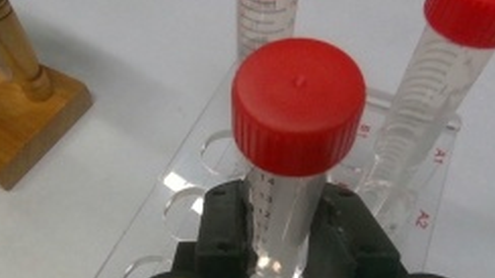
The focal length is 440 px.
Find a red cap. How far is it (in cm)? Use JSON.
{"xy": [299, 90], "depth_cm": 5.4}
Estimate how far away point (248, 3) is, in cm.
11.0
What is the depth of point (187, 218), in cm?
12.2
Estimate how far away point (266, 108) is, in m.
0.05
